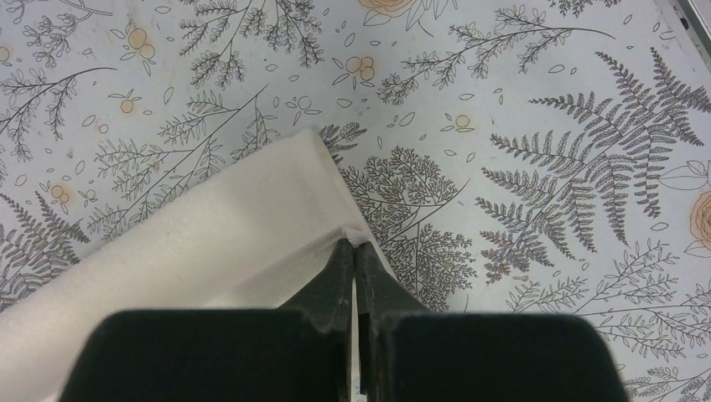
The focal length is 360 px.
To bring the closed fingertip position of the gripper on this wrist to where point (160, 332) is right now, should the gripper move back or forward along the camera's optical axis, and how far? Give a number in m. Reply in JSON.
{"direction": "back", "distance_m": 0.117}

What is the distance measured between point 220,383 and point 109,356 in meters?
0.011

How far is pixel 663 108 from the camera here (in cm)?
20.1

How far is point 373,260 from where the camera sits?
11.8cm

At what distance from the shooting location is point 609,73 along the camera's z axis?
202mm

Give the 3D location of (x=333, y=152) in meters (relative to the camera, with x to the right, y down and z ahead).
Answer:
(-0.016, -0.032, 0.222)

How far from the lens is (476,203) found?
21.8 cm

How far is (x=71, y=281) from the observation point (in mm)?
225

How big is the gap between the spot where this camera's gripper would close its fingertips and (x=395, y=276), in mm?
87

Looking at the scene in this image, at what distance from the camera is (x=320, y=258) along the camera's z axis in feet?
0.663

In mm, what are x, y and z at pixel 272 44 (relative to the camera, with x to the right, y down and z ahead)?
(-52, -97, 218)

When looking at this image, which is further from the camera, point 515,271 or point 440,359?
point 515,271

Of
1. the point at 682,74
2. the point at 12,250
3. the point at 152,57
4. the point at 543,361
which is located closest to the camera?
the point at 543,361

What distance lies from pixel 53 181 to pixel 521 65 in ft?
1.011

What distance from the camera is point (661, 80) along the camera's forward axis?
0.200m

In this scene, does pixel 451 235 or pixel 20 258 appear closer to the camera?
pixel 451 235

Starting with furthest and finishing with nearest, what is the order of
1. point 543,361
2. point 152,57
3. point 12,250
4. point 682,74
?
point 12,250 > point 152,57 > point 682,74 > point 543,361

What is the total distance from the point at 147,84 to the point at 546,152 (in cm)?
24.8

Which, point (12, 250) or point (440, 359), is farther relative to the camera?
point (12, 250)

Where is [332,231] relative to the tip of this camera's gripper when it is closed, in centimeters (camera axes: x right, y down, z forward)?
(-1.3, -0.3, 4.5)

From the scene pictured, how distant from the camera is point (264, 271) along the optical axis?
0.679 ft

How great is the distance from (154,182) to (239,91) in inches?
3.25

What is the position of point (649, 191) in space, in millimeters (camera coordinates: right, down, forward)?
(168, -8, 208)

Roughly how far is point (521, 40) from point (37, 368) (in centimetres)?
36.3

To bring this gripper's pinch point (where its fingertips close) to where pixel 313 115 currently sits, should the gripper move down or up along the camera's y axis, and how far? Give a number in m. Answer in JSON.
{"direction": "up", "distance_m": 0.072}

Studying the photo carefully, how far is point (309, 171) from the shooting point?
7.69 inches

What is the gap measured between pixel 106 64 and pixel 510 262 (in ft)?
0.928
